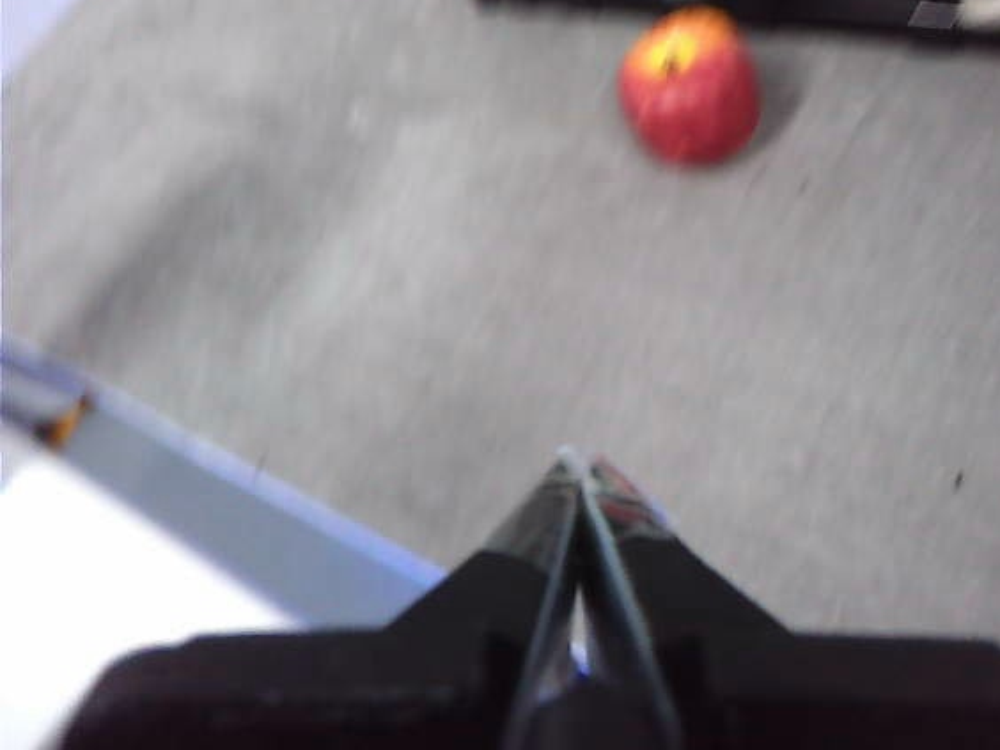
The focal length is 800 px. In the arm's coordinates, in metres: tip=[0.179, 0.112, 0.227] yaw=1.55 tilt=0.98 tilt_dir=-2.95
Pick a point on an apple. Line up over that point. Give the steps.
Apple: at (687, 77)
Spot straight below the gripper: (747, 688)
Offset right in the picture ≈ 0.009 m (measured parallel to the ground, though from here the point appears left of the landing spot)
Offset up in the picture ≈ 0.260 m
Picture right, in the arm's axes = (cos(yaw), sin(yaw)) = (cos(1.55), sin(1.55)) = (0.021, 1.000)
Picture up, in the arm's axes = (-sin(yaw), cos(yaw)) = (-1.000, 0.021)
Move = offset right × picture right + offset up × picture up = 0.009 × (0.021, 1.000) + 0.260 × (-1.000, 0.021) = (-0.260, 0.014) m
Goal = tip + move = (0.179, 0.112) + (-0.260, 0.014) = (-0.081, 0.126) m
Distance to move = √((-0.260)² + 0.014²) = 0.260 m
Lined up before the move (within 0.02 m)? 0.260 ≥ 0.02, so no
